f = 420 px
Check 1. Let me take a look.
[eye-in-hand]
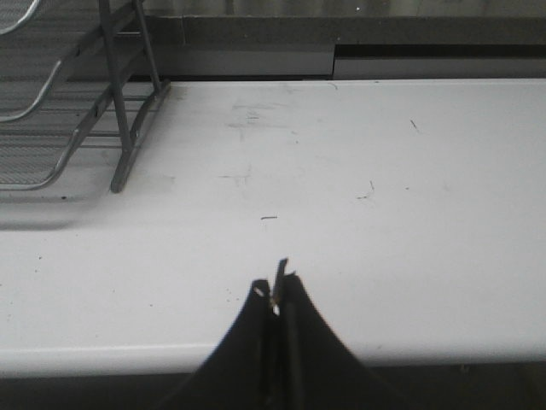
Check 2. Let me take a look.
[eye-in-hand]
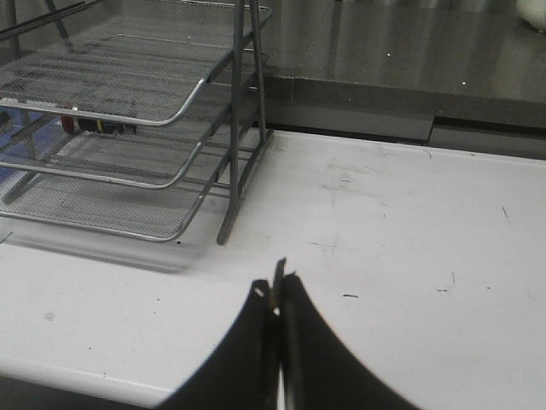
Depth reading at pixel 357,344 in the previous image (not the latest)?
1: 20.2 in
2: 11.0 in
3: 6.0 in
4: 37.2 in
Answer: 2
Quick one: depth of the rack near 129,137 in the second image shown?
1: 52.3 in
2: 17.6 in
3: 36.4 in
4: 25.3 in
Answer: 4
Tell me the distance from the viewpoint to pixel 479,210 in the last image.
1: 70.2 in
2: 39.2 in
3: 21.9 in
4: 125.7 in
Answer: 3
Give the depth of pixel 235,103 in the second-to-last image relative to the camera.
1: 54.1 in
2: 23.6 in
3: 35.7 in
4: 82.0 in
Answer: 2
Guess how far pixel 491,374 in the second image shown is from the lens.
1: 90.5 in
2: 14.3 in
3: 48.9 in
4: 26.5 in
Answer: 2
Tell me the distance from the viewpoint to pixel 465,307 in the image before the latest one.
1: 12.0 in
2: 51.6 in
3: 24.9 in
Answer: 1
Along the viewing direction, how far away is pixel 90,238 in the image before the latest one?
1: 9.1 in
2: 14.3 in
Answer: 2
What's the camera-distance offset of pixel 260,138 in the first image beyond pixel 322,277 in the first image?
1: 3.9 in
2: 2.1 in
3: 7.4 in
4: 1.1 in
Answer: 3
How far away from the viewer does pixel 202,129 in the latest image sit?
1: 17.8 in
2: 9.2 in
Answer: 1
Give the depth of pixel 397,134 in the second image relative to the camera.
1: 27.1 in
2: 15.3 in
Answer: 1
